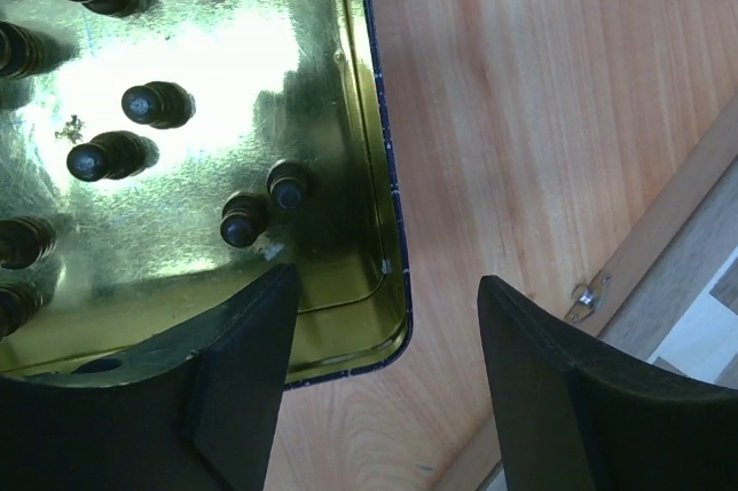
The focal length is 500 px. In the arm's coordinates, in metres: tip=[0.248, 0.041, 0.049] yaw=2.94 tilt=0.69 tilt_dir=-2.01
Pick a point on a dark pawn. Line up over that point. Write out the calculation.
Dark pawn: at (16, 244)
Spot straight below the gripper: (367, 250)
Error right in the image ≈ -0.113 m
Error up in the image ≈ 0.009 m
Image right, in the arm's axes = (cos(yaw), sin(yaw)) = (cos(2.94), sin(2.94)) = (-0.980, 0.200)
Image up, in the arm's axes = (-sin(yaw), cos(yaw)) = (-0.200, -0.980)
Move = error right × image right + error up × image up = -0.113 × (-0.980, 0.200) + 0.009 × (-0.200, -0.980) = (0.109, -0.031) m
Target = tip + move = (0.248, 0.041) + (0.109, -0.031) = (0.357, 0.010) m
Distance to move = √(0.109² + (-0.031)²) = 0.113 m
Lined up before moving (within 0.02 m)? 0.113 ≥ 0.02, so no
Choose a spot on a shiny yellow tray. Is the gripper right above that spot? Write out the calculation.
Shiny yellow tray: at (262, 49)
Spot straight below the gripper: (367, 250)
Error right in the image ≈ -0.037 m
Error up in the image ≈ 0.070 m
Image right, in the arm's axes = (cos(yaw), sin(yaw)) = (cos(2.94), sin(2.94)) = (-0.980, 0.200)
Image up, in the arm's axes = (-sin(yaw), cos(yaw)) = (-0.200, -0.980)
Move = error right × image right + error up × image up = -0.037 × (-0.980, 0.200) + 0.070 × (-0.200, -0.980) = (0.022, -0.076) m
Target = tip + move = (0.248, 0.041) + (0.022, -0.076) = (0.270, -0.035) m
Distance to move = √(0.022² + (-0.076)²) = 0.079 m
Lined up (within 0.02 m)? 0.079 ≥ 0.02, so no
